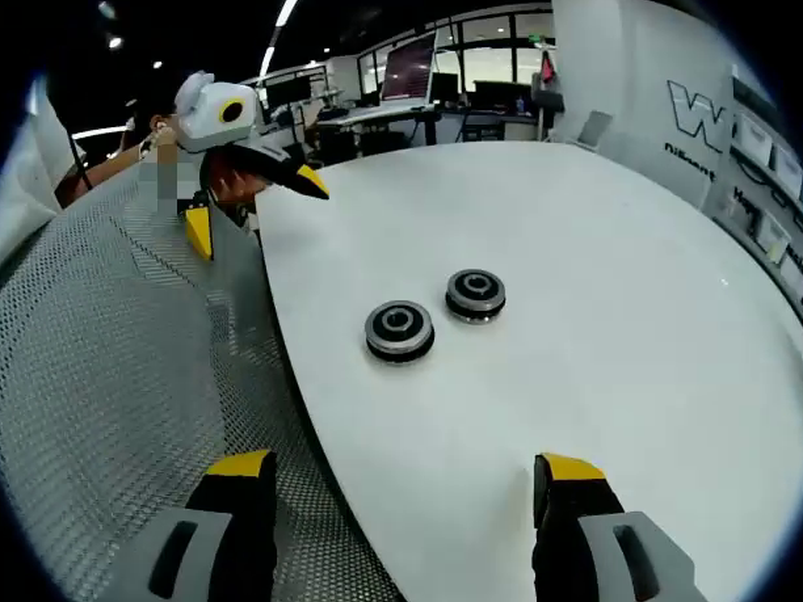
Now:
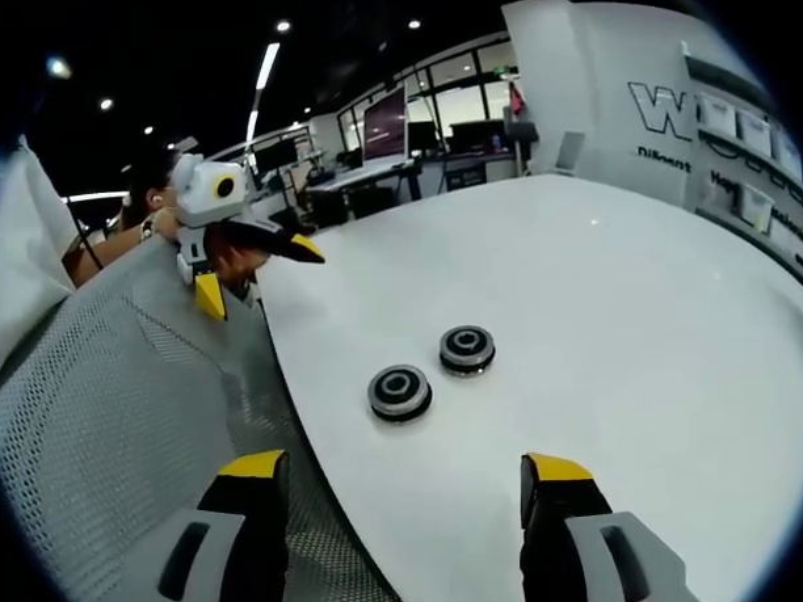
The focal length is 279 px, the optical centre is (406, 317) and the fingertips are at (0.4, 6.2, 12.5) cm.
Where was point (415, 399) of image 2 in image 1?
[416, 339]
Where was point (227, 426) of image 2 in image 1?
[210, 356]
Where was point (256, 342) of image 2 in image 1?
[248, 271]
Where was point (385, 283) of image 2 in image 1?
[391, 220]
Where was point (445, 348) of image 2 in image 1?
[453, 289]
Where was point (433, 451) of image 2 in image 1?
[432, 400]
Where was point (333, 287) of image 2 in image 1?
[336, 220]
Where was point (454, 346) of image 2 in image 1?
[463, 289]
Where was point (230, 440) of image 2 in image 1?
[210, 370]
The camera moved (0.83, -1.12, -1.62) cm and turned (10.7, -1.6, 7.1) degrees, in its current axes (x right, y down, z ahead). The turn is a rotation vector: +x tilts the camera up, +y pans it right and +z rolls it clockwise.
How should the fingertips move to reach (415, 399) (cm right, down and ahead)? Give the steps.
In image 1: (416, 339)
Lens distortion: small
With the camera's turn undone = (416, 339) rotated by (-10.7, 1.6, -7.1) degrees = (430, 391)
Disparity in x = 430 - 415 = 15 px
Pixels from centre = 430 - 406 = 24 px
Depth = (focal length × move right - pixels from centre × move ahead) / disparity = (279 × 0.83 - 24 × (-1.62)) / 15 = (231.57 - (-38.88)) / 15 = 270.45 / 15 = 18.0 cm
Right of the camera ≈ 0.6 cm
Down from the camera ≈ 5.5 cm
From the fingertips = (right, down, depth) - fingertips = (0.6, 5.5, 18.0) - (0.4, 6.2, 12.5) = (0.2, -0.7, 5.5) cm
If I closed now, would that point be between the fingertips? no
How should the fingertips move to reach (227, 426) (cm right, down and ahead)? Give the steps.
In image 1: (210, 356)
Lens distortion: too large to triangulate
Depth by eye ≈ 16.8 cm
Right of the camera ≈ -13.6 cm
Down from the camera ≈ 8.3 cm
From the fingertips = (right, down, depth) - fingertips = (-13.6, 8.3, 16.8) - (0.4, 6.2, 12.5) = (-14.0, 2.1, 4.3) cm
If I closed now, would that point be between the fingertips? no
